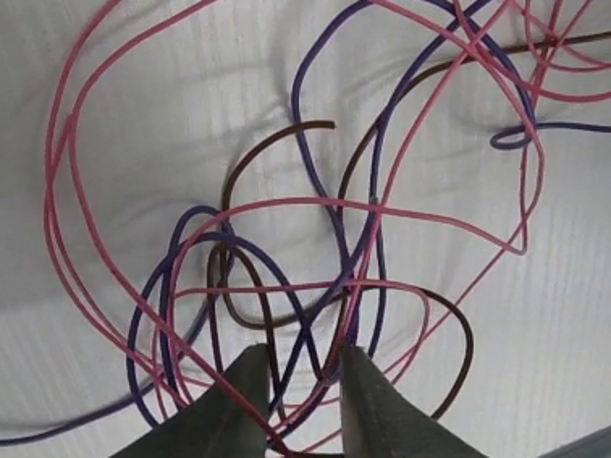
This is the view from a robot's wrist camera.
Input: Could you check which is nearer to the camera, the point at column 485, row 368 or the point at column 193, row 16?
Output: point at column 193, row 16
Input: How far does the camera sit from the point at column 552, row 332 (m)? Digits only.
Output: 0.25
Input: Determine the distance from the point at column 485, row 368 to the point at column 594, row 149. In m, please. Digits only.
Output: 0.09
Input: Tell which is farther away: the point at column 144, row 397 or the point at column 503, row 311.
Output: point at column 503, row 311
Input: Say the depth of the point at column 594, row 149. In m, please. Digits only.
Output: 0.21
